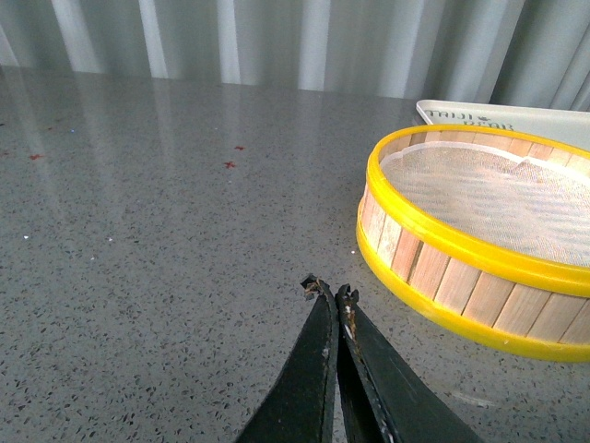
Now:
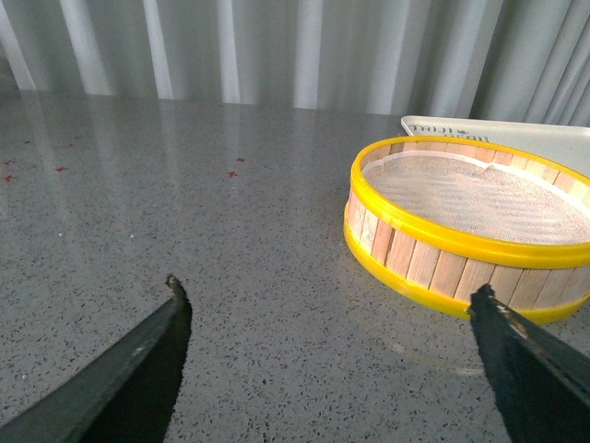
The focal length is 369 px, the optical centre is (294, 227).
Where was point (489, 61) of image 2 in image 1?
[514, 40]
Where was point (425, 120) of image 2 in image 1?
[443, 105]
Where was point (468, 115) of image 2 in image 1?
[489, 100]
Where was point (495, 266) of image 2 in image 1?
[551, 294]
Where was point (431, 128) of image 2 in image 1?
[450, 114]
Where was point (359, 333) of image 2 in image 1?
hidden
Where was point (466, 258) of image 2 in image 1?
[514, 284]
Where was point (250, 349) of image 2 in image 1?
[245, 392]
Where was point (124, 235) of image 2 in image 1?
[101, 239]
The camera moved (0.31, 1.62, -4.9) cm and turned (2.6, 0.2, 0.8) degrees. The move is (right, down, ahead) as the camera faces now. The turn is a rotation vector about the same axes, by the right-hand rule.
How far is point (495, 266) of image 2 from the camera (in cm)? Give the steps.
Same point in image 1: (551, 294)
Lens distortion: small
With the camera's turn undone = (551, 294) rotated by (-2.6, -0.2, -0.8) degrees = (552, 308)
Disparity in x = 552 − 495 = 57 px
Pixels from centre = 552 − 294 = 258 px
Depth = (focal length × move right − pixels from centre × move ahead) / disparity = (369 × 0.31 − 258 × (-4.9)) / 57 = (114.39 − (-1264.2)) / 57 = 1378.59 / 57 = 24.2 cm
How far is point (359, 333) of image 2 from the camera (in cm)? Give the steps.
Same point in image 1: hidden, so can't triangulate
Estimated depth ≈ 24.7 cm
